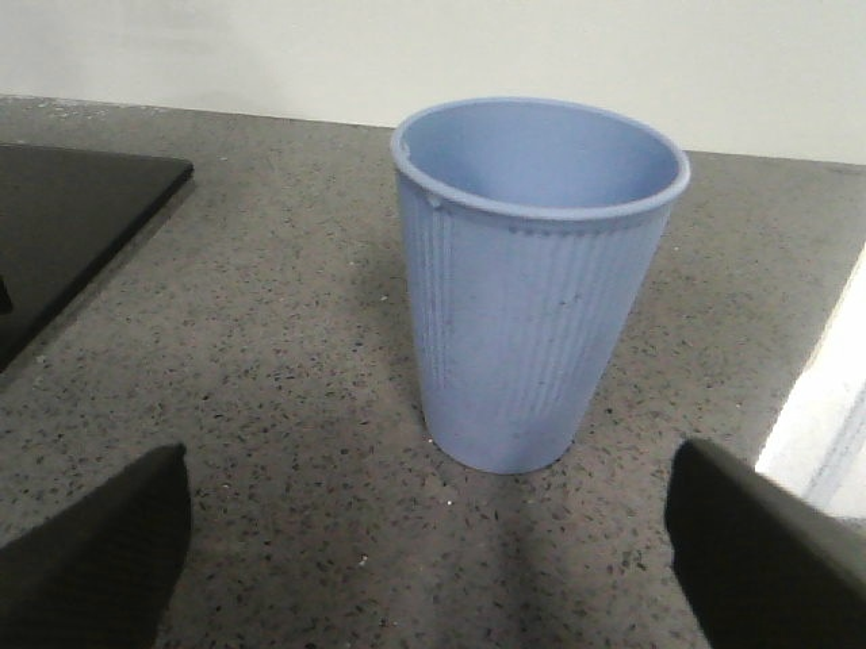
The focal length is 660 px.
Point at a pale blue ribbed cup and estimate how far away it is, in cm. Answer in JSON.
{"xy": [531, 267], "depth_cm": 15.7}
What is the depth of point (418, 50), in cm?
44.5
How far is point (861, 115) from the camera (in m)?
0.441
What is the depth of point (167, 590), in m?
0.091
